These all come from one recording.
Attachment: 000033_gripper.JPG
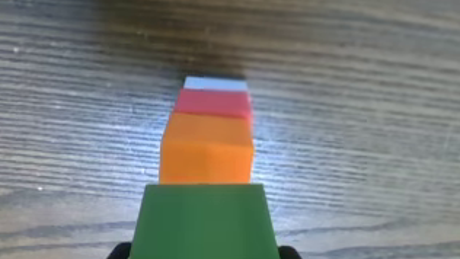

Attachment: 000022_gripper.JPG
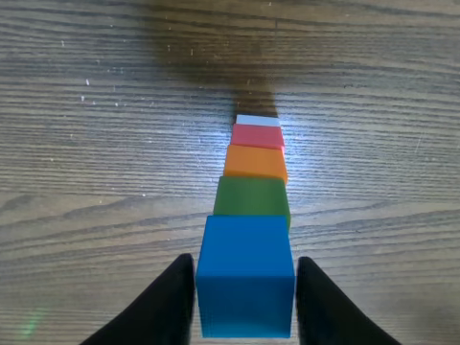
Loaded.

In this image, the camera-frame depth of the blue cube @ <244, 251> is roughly 0.085 meters.
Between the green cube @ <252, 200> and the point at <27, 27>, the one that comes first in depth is the green cube @ <252, 200>.
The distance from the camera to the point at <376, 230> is 0.225 meters.
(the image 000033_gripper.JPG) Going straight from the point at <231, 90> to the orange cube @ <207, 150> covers 0.054 meters.
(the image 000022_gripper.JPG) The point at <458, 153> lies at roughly 0.195 meters from the camera.
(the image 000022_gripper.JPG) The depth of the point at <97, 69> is 0.187 meters.
